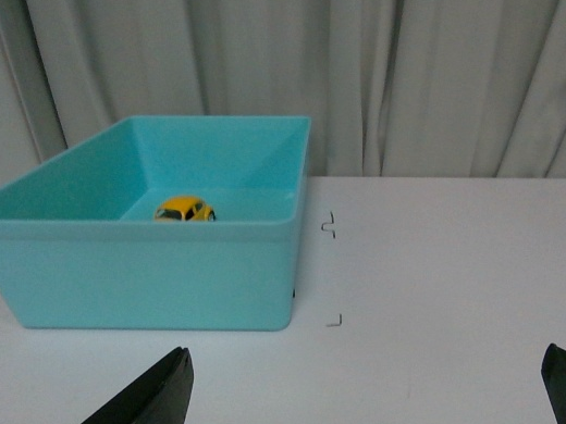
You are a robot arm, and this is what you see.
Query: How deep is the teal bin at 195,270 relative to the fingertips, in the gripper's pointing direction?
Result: ~20.3 cm
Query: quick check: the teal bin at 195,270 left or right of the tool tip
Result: Left
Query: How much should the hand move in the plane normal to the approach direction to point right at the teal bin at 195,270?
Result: Left: 10.4 cm and down: 10.2 cm
